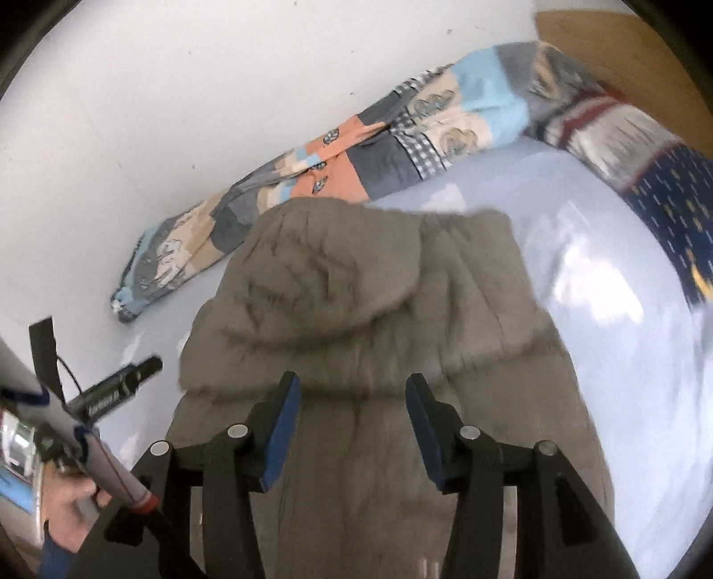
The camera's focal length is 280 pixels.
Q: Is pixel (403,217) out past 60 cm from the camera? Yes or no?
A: no
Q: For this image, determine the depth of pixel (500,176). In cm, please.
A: 44.6 cm
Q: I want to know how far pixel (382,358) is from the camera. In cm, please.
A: 23.5 cm
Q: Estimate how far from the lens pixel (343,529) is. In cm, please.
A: 16.7 cm
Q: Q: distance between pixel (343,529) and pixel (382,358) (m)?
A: 0.154 m
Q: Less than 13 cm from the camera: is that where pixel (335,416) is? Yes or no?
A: no
